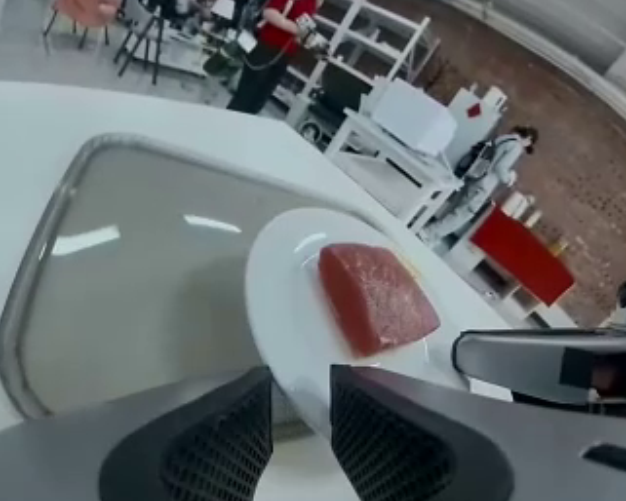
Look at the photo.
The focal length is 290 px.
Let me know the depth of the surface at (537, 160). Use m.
2.86
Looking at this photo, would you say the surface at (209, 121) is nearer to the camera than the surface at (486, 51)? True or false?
True.
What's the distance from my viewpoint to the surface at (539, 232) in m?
3.01
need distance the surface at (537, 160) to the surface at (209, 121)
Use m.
3.78
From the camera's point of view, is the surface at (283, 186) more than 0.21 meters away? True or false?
True.
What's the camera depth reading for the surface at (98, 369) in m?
0.11
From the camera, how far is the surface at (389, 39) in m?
3.24
